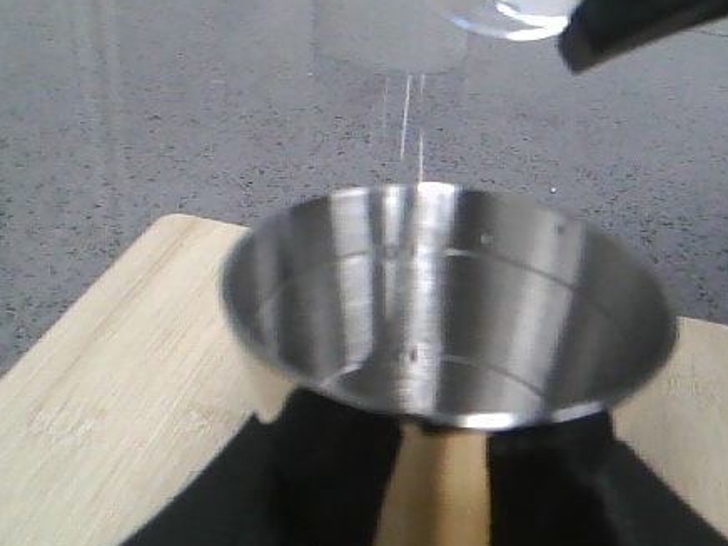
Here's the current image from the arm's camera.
**Question:** how far sideways is the jigger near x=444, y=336 from the tool tip
Answer in inches.
**Answer:** 0.1 in to the right

**Question:** by how far is the jigger above or below the gripper axis in the wrist cam image
Answer in inches.
**Answer:** 0.7 in up

**Question:** What's the camera's distance to the jigger? Answer in inches.
**Answer:** Approx. 4.3 in

